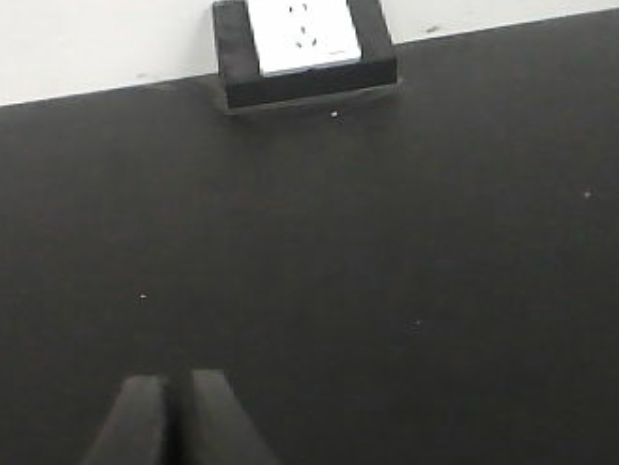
pixel [119, 448] observed depth ... 4 inches
pixel [407, 413] distance to camera ... 18 inches
depth excess of pixel [572, 132] over pixel [332, 460] ... 10 inches
pixel [125, 352] depth from viewpoint ... 20 inches
camera depth of pixel [6, 44] ... 32 inches
pixel [14, 106] z-depth ... 33 inches
